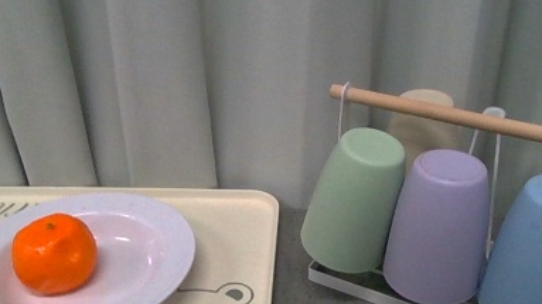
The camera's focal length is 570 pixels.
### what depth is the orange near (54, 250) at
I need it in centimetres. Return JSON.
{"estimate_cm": 50.1}

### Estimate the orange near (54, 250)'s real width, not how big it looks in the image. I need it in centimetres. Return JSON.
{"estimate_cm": 7.1}

